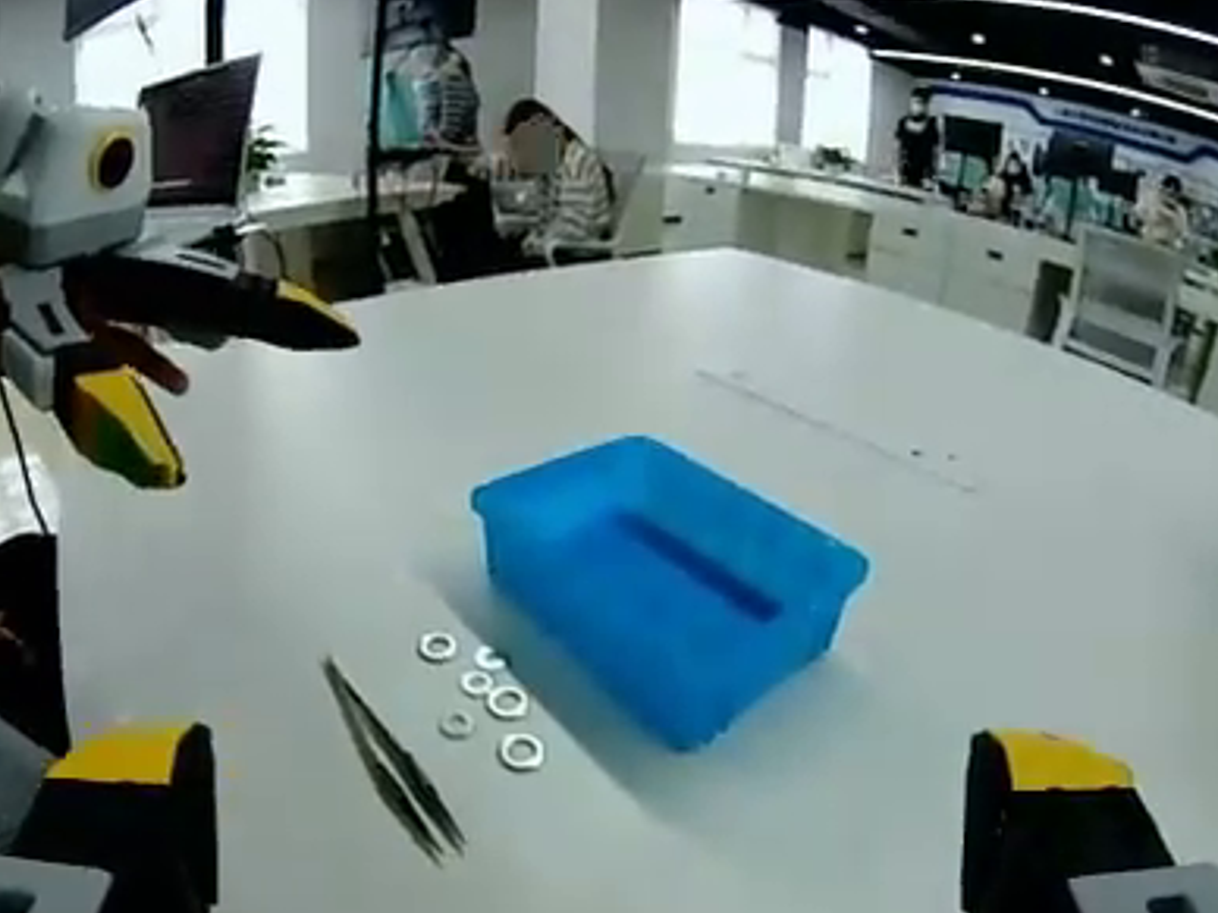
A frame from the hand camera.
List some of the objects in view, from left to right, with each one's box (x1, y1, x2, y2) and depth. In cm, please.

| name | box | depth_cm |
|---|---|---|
| computer monitor | [138, 56, 257, 207] | 77.3 |
| green potted plant | [242, 125, 286, 188] | 267.7 |
| metal tweezers | [320, 656, 465, 863] | 23.2 |
| blue plastic tray | [471, 436, 870, 750] | 34.6 |
| metal washer | [496, 731, 546, 772] | 25.2 |
| white office chair | [543, 157, 647, 267] | 234.9 |
| computer monitor | [942, 116, 1005, 166] | 381.2 |
| computer monitor | [1039, 132, 1114, 179] | 366.4 |
| white office chair | [1058, 226, 1187, 389] | 180.6 |

